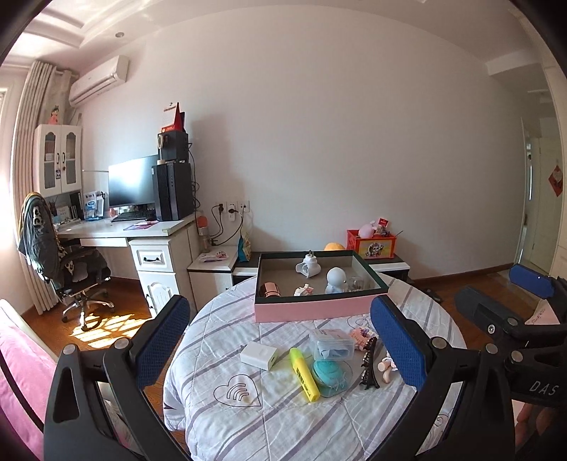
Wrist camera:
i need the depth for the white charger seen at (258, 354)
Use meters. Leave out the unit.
0.30
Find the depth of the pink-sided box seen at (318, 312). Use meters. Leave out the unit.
0.41
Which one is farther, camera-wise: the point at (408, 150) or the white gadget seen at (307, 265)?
point at (408, 150)
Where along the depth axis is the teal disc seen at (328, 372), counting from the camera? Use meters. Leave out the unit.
0.26
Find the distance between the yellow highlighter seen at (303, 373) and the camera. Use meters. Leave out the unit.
0.26
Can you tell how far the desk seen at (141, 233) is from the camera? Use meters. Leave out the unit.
1.09
